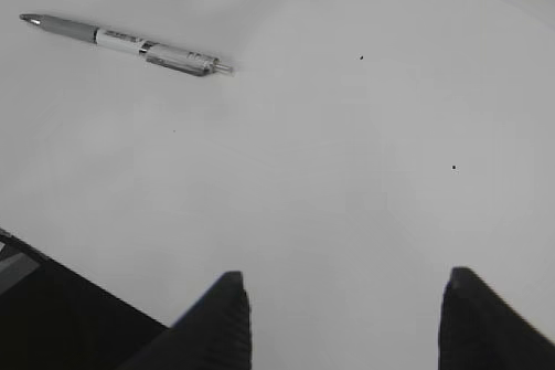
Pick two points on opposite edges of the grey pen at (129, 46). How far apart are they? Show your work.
Actual span ≈ 15.0 cm
Opposite edges: (20, 17), (231, 73)
Span in pixels = √((231 − 20)² + (73 − 17)²) = 218 px
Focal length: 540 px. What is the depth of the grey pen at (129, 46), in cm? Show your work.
Distance = focal length × actual span / span in pixels = 540 × 15.0 / 218 = 37.2 cm
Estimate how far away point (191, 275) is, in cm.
37.6
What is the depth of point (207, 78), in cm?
39.0
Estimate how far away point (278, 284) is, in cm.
37.8
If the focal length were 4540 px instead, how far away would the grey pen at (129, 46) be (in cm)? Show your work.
Distance = focal length × actual span / span in pixels = 4540 × 15.0 / 218 = 312.4 cm
